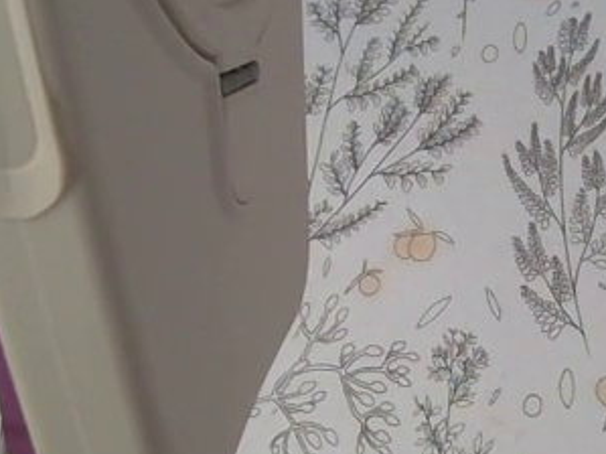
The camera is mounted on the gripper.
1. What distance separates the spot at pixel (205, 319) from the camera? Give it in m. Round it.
0.10 metres.
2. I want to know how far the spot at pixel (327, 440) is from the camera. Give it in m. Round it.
0.27 metres.
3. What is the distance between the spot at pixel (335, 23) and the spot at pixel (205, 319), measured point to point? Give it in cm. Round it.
23 centimetres.
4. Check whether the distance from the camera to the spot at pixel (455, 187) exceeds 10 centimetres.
Yes.
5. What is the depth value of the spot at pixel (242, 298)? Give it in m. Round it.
0.11 metres.
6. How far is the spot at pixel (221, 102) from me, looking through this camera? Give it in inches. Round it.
4 inches.
